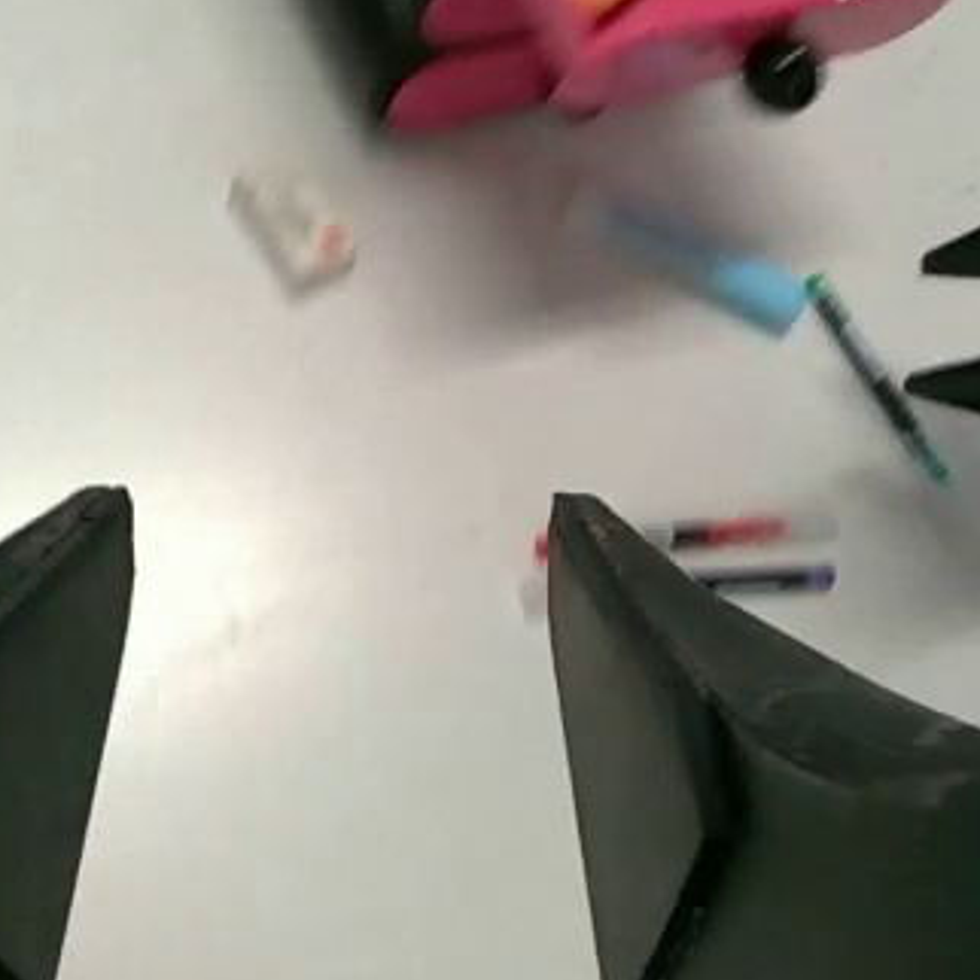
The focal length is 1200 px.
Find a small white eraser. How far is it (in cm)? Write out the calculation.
Position in the image: (290, 217)
Edge pixels: (259, 175), (334, 279)
Size in the image = √((334 − 259)² + (279 − 175)²) = 128 px
Real size ≈ 5.4 cm
Distance from the camera = focal length × real size / size in the image = 1200 × 5.4 / 128 = 50.6 cm
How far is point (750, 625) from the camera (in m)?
0.10
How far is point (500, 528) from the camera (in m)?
0.48
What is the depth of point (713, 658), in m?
0.09
